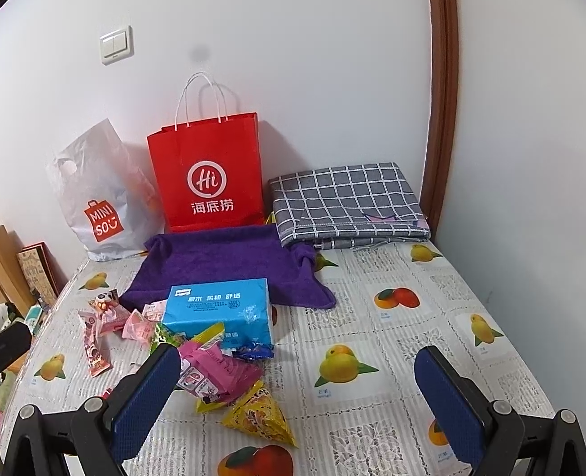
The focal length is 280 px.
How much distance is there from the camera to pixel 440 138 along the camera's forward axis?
0.639 meters

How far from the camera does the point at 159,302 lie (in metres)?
0.423

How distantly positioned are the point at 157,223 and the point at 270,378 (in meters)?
0.469

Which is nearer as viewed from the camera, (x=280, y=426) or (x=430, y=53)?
(x=280, y=426)

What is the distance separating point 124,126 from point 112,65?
174 mm

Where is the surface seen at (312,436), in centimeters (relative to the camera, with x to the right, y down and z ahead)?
(2.1, 22.1, 25.1)

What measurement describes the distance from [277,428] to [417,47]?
82.8 centimetres

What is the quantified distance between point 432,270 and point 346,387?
0.319 m

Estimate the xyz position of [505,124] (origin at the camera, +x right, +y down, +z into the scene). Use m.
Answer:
(0.443, -0.256, 0.419)

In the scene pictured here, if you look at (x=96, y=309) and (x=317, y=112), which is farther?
(x=317, y=112)

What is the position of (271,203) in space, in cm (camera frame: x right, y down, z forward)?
(-5.3, -8.6, 67.2)

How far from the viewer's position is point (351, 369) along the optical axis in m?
0.330

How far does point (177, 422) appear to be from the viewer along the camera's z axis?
261mm

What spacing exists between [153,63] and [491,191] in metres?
0.837

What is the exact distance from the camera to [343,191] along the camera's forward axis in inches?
26.26

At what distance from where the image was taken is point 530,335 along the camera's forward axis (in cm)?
38.5

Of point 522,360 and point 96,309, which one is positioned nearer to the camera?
point 522,360

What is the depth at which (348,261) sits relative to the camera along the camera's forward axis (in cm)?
54.4

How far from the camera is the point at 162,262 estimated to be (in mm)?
555

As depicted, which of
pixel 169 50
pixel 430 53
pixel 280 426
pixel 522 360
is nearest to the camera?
pixel 280 426

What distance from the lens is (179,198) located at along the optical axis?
574mm

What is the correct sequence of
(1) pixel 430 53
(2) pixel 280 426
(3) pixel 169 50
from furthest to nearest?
(1) pixel 430 53 → (3) pixel 169 50 → (2) pixel 280 426

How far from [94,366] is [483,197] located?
0.852m
